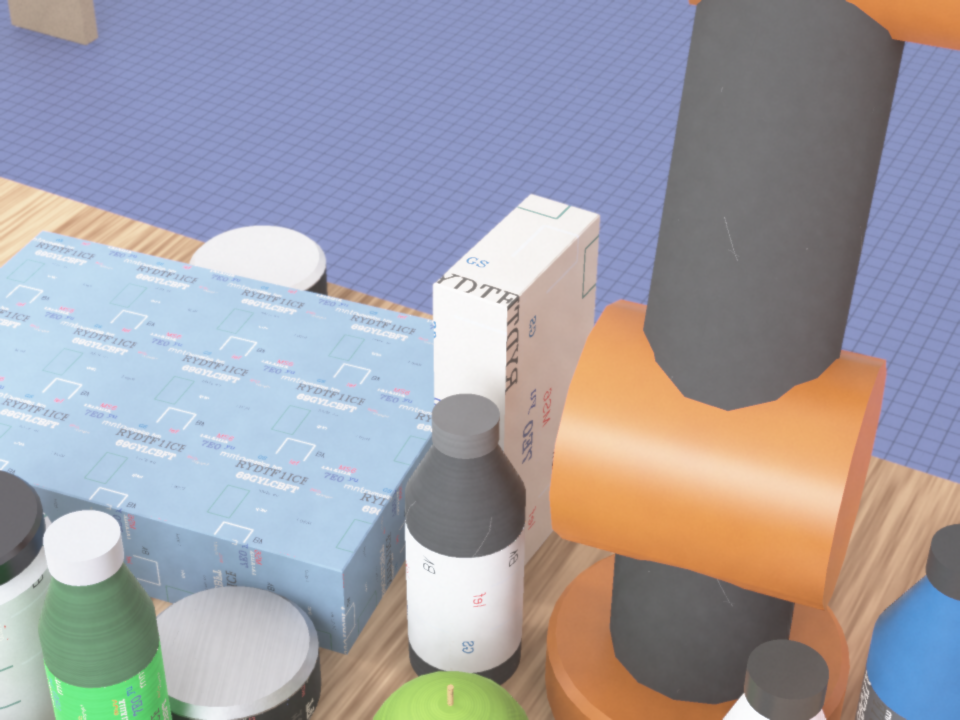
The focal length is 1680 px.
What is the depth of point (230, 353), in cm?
92.8
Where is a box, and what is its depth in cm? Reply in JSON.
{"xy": [217, 423], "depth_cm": 87.8}
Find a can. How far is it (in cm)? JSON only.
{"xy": [239, 656], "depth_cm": 77.5}
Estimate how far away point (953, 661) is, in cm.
64.2
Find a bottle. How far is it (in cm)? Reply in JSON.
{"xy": [99, 626], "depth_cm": 67.1}
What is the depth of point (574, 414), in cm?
68.5
